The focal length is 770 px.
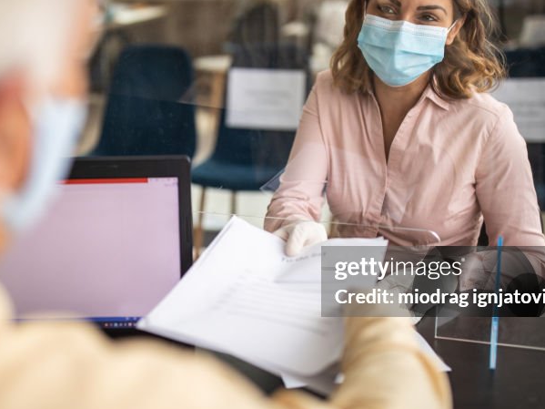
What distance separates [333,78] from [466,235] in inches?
14.6

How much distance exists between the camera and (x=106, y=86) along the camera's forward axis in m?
2.54

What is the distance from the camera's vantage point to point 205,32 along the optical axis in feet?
8.91

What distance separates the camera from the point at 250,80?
2192 millimetres

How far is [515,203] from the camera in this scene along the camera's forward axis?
1.26 m

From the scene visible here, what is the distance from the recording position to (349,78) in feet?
4.39

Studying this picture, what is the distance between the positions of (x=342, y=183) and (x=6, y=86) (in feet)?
3.19

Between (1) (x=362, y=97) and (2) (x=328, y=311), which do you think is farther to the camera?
(1) (x=362, y=97)

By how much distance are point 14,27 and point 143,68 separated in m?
2.15

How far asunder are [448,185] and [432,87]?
161mm

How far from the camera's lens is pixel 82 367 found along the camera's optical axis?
0.41m

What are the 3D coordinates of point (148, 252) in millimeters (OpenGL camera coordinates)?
(-175, -68, -1074)

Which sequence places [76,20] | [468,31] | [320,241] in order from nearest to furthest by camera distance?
[76,20] → [320,241] → [468,31]

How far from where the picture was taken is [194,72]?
2.62 metres

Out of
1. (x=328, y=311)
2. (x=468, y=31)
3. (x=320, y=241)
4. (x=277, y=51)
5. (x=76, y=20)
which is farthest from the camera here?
(x=277, y=51)

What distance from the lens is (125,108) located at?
2.38 m

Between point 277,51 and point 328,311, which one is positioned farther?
point 277,51

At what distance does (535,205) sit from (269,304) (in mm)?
582

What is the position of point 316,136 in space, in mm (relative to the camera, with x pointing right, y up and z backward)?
(79, 125, -1400)

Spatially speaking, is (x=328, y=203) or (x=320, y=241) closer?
(x=320, y=241)

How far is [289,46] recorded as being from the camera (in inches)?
91.3

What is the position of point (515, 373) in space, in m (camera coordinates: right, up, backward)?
(0.33, -0.23, -1.06)

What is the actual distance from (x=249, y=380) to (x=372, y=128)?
1.73ft
